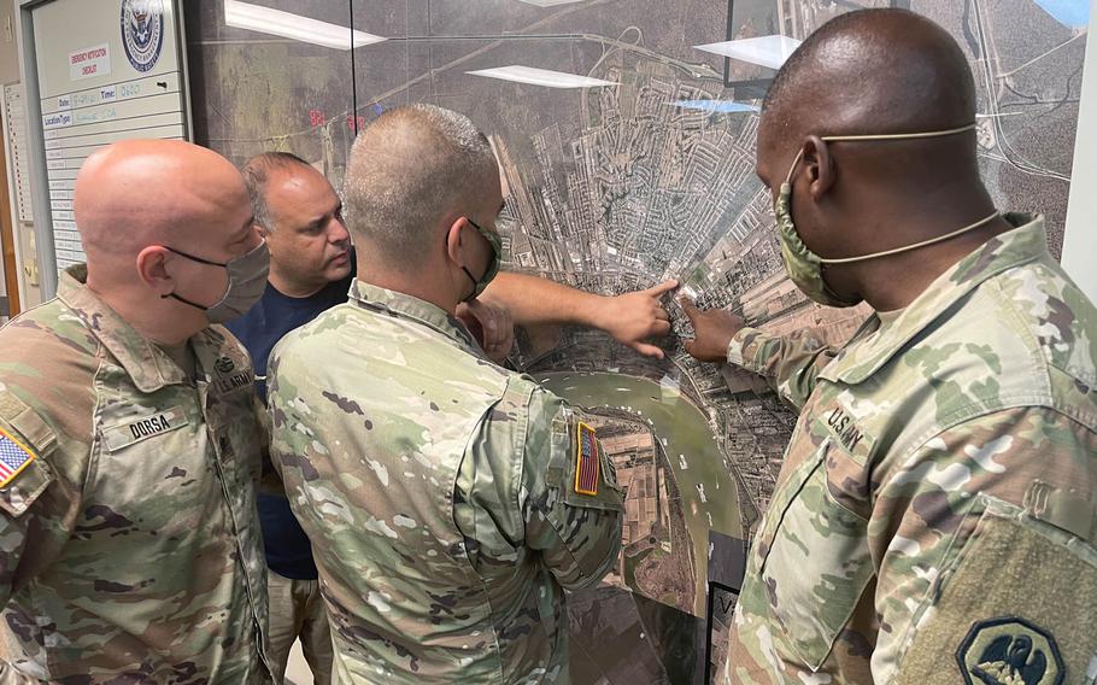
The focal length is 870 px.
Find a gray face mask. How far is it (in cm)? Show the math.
Position in the image: (238, 285)
Edges: (191, 305), (269, 263)
Size in the image = √((269 − 191)² + (305 − 263)²) = 89 px
Actual size ≈ 12.1 cm
Depth = focal length × actual size ÷ size in the image = 870 × 12.1 ÷ 89 = 118.3 cm
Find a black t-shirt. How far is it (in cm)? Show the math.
Position in the image: (259, 349)
Edges: (283, 575), (286, 296)
Size in the image = √((286 − 283)² + (575 − 296)²) = 279 px
Actual size ≈ 54.3 cm
Depth = focal length × actual size ÷ size in the image = 870 × 54.3 ÷ 279 = 169.3 cm
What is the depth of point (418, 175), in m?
1.120
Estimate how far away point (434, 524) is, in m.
1.052
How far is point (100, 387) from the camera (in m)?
1.074
